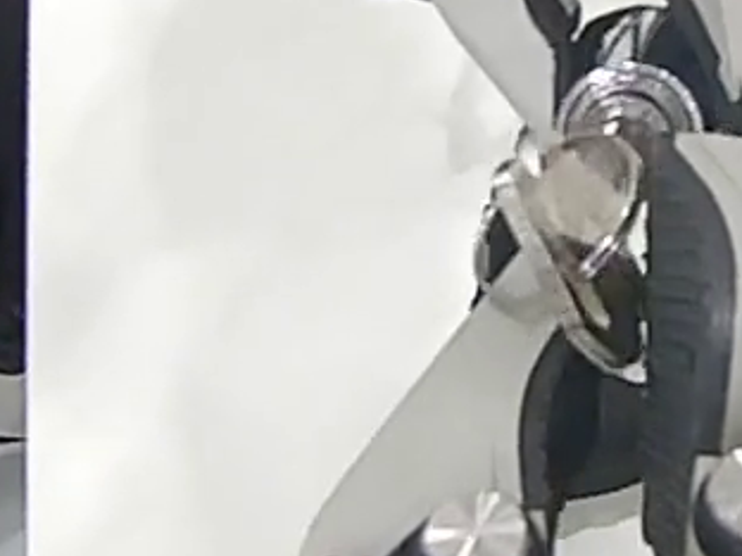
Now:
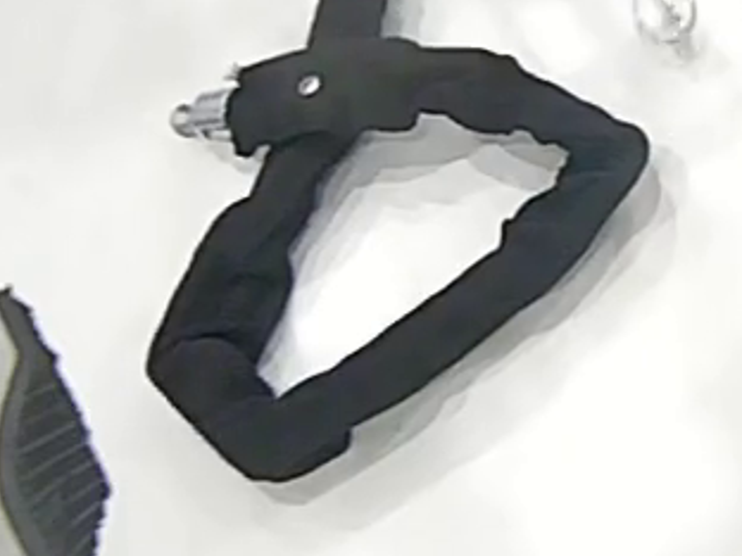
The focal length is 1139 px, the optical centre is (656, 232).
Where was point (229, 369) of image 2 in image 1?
hidden
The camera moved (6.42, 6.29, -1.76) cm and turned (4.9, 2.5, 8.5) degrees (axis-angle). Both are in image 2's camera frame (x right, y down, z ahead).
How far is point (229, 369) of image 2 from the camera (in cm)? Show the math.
Same point in image 1: hidden, so can't triangulate
Estimated depth ~ 30.8 cm
